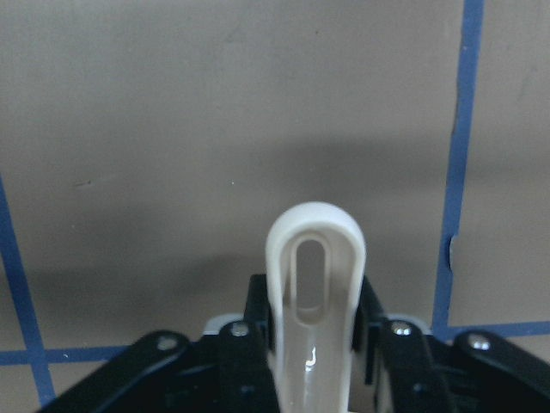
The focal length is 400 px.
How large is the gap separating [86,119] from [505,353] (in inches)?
7.82

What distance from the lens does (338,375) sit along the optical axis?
0.488 ft

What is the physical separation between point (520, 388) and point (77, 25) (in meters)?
0.219

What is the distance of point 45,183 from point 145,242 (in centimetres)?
5.9

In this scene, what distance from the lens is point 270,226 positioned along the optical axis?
22.0cm

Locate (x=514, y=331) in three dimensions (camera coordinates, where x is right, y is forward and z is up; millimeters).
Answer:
(145, 243, -78)

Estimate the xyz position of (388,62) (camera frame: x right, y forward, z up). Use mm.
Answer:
(55, 198, 71)

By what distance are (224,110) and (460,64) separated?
12.1cm

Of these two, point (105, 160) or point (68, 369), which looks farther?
point (68, 369)

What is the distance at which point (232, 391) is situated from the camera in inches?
3.28

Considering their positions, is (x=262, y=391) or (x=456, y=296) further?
(x=456, y=296)

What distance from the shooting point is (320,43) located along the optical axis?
19.4 cm

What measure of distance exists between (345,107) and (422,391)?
15.0cm

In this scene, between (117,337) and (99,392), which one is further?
(117,337)

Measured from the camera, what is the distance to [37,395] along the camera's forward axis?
0.789ft

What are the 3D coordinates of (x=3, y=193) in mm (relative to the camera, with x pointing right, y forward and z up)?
(-144, 207, 6)

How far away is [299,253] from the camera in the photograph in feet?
0.735

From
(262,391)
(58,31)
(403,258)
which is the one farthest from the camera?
(403,258)

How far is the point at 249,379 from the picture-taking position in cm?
8.7

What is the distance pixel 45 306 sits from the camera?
22.5 centimetres

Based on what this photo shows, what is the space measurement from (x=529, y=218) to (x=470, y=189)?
4.0 cm

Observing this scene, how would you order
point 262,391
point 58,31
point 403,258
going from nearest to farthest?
point 262,391, point 58,31, point 403,258

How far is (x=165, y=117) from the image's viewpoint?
0.200m
